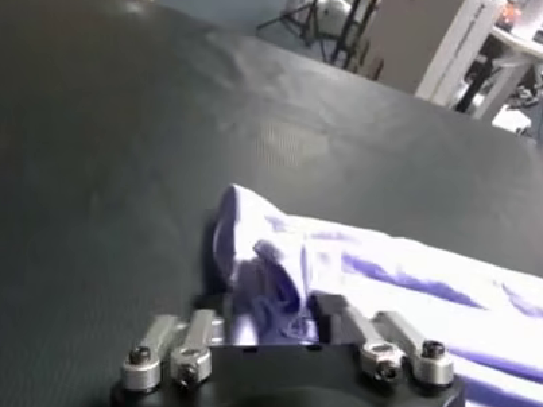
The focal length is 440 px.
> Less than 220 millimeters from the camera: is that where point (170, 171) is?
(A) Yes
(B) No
B
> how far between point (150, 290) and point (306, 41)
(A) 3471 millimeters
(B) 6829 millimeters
A
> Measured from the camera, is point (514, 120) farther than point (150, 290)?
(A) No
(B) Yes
B
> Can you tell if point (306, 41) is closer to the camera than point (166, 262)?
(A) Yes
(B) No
B
